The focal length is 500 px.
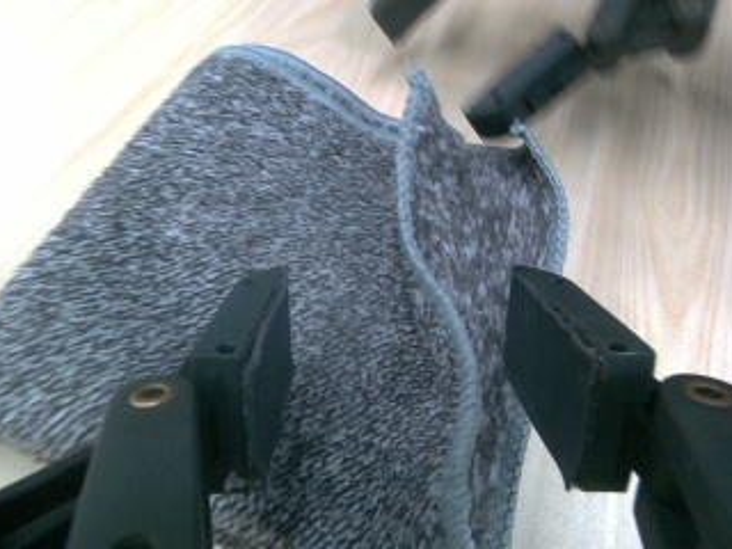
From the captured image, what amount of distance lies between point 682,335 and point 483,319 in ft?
0.268

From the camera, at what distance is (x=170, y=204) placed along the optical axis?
0.147 meters

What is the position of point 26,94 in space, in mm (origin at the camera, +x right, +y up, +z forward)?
(-130, 68, 185)

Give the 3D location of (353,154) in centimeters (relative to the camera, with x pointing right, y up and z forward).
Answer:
(-0.5, 4.4, 18.1)

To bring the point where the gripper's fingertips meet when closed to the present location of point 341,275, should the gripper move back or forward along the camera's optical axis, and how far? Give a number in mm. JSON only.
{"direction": "forward", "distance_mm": 39}

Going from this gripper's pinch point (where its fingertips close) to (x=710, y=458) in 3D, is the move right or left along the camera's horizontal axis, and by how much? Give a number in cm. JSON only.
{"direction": "right", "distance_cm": 3.2}

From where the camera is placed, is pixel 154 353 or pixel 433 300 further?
pixel 433 300

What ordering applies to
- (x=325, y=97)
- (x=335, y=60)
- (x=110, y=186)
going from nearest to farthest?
(x=110, y=186) < (x=325, y=97) < (x=335, y=60)

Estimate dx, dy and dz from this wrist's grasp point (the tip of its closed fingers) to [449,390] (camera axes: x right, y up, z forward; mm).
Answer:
(16, -23, 19)

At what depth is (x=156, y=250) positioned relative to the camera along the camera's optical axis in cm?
13.6

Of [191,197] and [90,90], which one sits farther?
[90,90]

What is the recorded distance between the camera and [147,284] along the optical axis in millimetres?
128

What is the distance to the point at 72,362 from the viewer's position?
10.8 centimetres

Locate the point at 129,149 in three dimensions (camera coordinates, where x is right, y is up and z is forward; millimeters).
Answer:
(-75, 40, 155)

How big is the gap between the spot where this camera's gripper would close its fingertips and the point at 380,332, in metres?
0.030

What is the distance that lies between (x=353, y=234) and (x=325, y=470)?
3.12 inches

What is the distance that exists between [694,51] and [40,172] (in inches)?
8.54

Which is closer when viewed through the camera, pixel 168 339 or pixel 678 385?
pixel 678 385

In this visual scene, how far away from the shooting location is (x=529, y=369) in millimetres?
92

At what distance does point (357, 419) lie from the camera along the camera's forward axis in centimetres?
12.0

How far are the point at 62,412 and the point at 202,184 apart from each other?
8.2 centimetres

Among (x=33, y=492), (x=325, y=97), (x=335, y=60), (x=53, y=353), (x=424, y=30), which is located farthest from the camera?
(x=424, y=30)

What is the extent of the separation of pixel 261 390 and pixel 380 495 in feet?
0.161

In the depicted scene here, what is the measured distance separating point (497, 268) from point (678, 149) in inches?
5.25

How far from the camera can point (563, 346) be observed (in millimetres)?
80

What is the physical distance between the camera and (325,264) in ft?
0.507

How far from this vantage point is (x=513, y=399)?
13.7 centimetres
